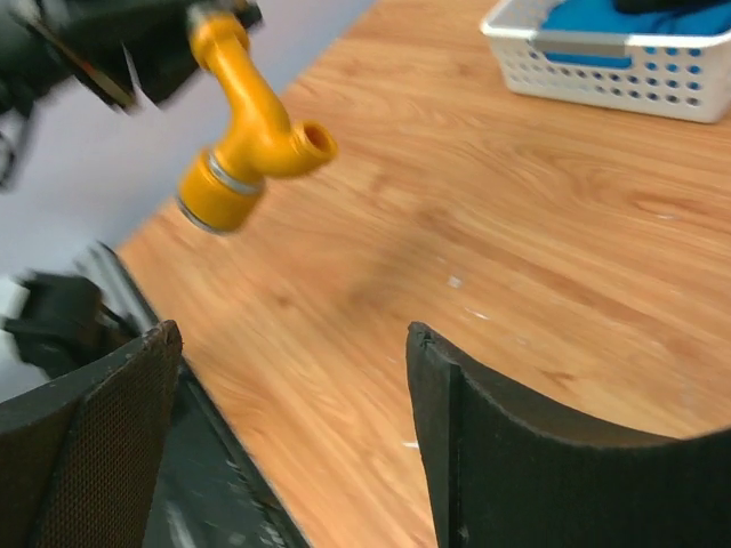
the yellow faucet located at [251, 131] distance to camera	20 cm
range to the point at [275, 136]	20 cm
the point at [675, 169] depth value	41 cm
